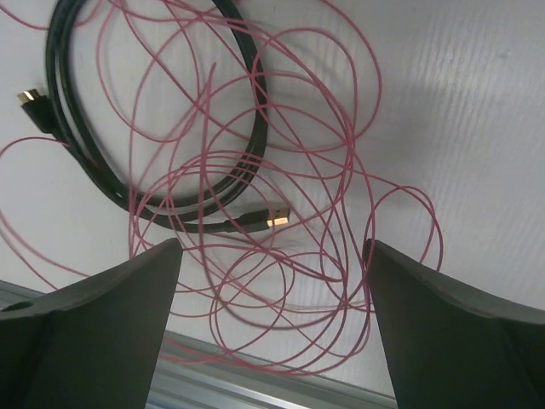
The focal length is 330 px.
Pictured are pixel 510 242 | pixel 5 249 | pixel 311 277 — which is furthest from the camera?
pixel 5 249

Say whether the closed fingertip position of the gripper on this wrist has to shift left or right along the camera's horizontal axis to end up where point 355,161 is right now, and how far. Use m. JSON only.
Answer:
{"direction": "right", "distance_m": 0.042}

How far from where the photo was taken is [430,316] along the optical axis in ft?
0.281

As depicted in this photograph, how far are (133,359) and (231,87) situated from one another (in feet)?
0.417

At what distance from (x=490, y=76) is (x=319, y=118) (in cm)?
7.3

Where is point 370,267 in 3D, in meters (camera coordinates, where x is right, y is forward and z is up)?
(0.041, 0.140, -0.025)

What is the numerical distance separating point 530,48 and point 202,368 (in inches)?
11.60

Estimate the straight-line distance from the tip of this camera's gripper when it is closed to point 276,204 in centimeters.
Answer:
4.4

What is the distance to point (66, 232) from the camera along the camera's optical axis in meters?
0.247

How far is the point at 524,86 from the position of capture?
13.5 cm

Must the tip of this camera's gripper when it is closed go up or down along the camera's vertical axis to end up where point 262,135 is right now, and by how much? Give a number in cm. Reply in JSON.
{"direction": "up", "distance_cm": 5.4}

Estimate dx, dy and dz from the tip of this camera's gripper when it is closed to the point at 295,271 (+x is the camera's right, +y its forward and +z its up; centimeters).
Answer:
(1.5, 5.7, -2.1)

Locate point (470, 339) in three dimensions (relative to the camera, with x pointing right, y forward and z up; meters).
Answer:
(0.041, 0.068, -0.027)

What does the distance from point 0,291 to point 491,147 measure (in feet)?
1.329

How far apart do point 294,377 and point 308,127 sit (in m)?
0.191

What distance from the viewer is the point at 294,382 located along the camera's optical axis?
254mm

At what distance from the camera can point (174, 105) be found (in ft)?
0.584

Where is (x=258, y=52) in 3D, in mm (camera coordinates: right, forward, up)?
(-7, 155, 73)

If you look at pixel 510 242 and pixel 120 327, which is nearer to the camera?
pixel 120 327

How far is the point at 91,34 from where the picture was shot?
173 mm

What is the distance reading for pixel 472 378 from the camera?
0.069 metres

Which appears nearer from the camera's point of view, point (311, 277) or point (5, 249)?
point (311, 277)

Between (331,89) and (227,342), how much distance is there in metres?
0.197

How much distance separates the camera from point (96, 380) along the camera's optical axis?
8.0cm

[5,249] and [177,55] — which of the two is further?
[5,249]

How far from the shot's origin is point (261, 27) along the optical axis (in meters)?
0.150

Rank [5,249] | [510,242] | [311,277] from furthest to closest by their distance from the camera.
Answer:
1. [5,249]
2. [311,277]
3. [510,242]
